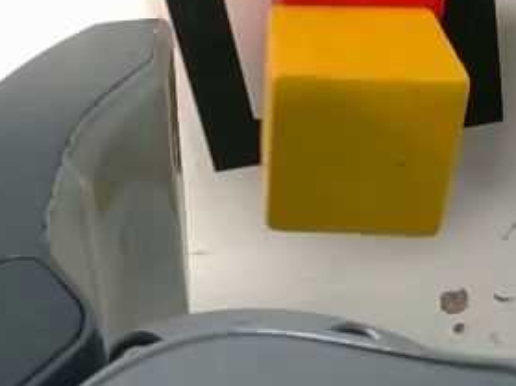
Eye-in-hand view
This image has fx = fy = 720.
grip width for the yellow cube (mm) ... 40
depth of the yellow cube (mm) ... 148
